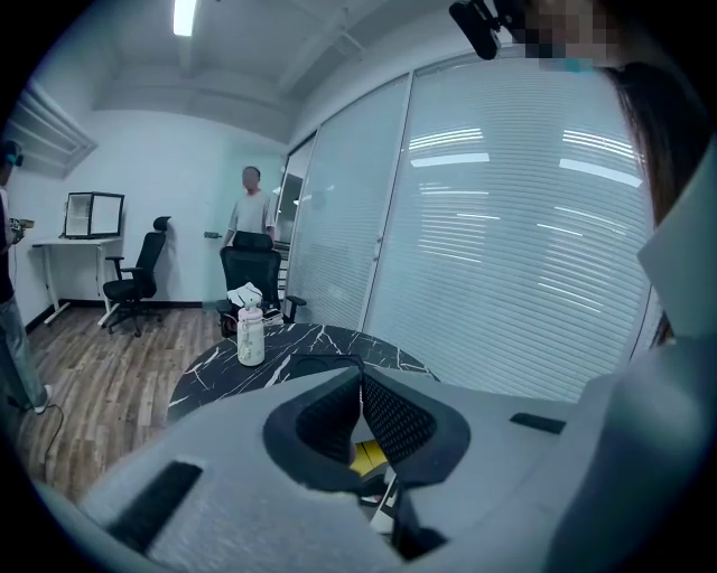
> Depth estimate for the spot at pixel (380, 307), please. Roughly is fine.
Somewhere near 84 cm.
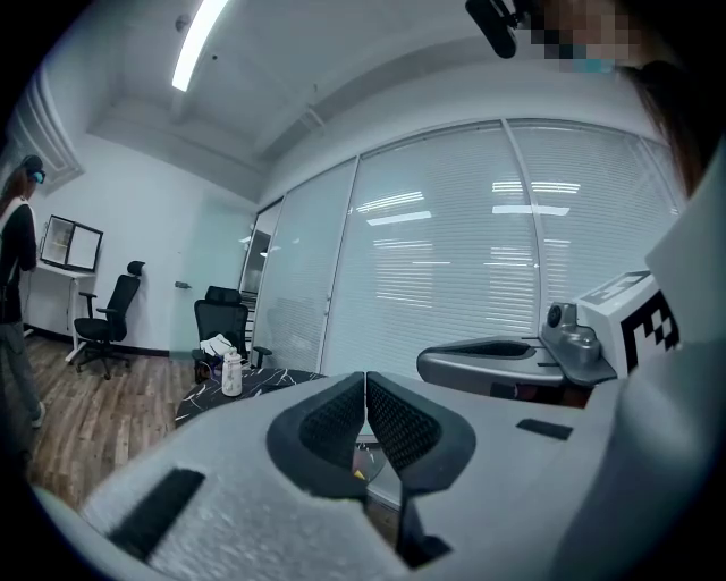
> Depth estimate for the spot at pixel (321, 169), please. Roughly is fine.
Somewhere near 150 cm.
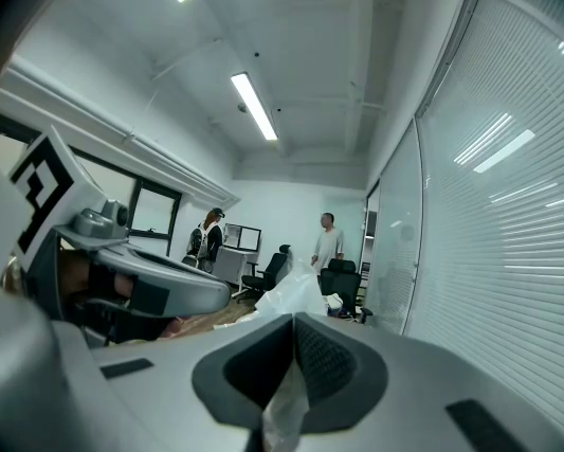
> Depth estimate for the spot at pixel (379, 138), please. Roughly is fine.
Somewhere near 219 cm.
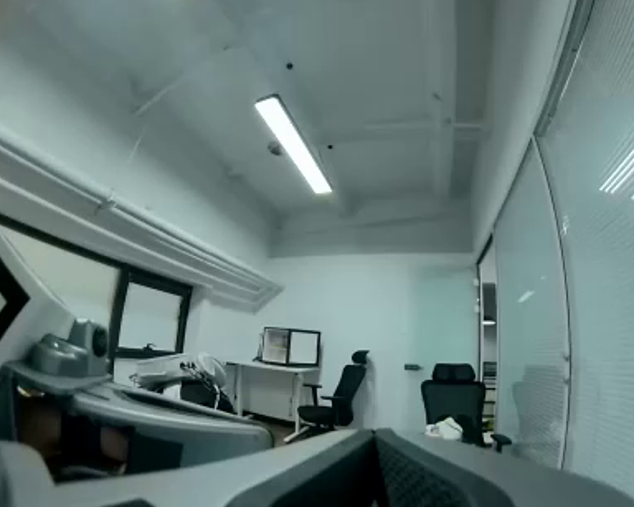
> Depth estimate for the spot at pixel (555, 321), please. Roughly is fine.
Somewhere near 79 cm.
